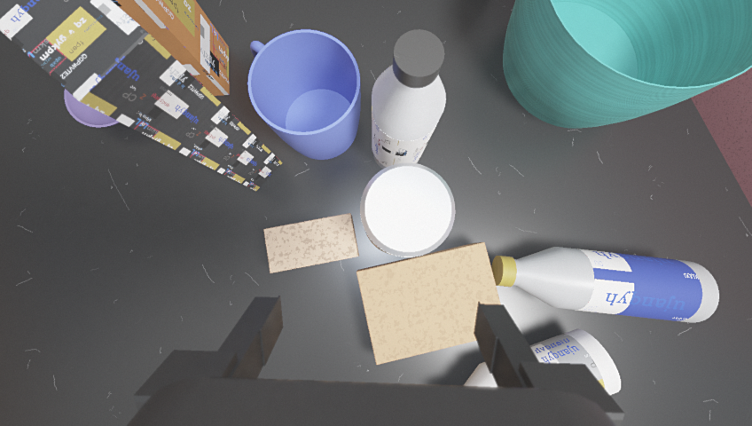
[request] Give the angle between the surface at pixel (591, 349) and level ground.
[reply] 44°
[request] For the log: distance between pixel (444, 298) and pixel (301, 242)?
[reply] 15.3 cm
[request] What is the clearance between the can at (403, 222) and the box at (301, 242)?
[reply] 1.1 cm
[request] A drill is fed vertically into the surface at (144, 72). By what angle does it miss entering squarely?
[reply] 90°
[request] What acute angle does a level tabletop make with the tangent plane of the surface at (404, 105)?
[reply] 66°
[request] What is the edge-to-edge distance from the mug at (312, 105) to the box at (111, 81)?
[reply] 1.5 cm
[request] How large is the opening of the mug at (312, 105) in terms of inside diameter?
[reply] 9.1 cm
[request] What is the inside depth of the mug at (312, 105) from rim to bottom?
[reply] 8.6 cm
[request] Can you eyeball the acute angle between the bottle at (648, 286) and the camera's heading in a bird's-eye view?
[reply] 88°
